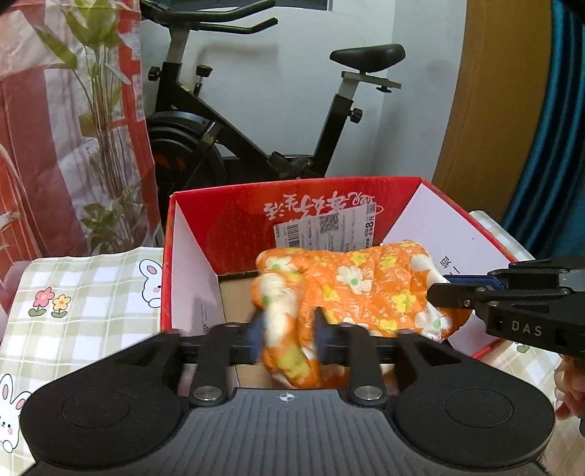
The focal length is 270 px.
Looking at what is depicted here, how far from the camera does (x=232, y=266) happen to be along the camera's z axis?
0.313 meters

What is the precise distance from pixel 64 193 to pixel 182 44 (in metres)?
0.597

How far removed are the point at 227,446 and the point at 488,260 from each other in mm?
288

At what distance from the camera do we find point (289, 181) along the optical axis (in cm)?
27.3

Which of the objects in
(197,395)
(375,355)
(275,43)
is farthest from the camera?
(275,43)

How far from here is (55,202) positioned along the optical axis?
382mm

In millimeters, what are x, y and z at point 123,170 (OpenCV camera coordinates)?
(-443, -206, 623)

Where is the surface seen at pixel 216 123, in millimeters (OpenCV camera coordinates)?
(-235, -415, 829)

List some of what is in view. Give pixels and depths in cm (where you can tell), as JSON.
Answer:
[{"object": "red box", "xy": [227, 219], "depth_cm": 27.4}, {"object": "orange floral cloth", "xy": [369, 289]}]

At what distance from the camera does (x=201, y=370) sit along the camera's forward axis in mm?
70

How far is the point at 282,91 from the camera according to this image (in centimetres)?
100.2

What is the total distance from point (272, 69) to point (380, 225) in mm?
934

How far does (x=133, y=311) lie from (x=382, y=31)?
125.7 centimetres

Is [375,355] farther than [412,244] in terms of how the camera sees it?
No

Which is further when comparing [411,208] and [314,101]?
[314,101]

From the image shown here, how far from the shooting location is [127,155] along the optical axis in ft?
2.058

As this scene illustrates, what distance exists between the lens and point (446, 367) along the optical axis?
0.208 ft

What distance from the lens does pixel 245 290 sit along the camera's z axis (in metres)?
0.315
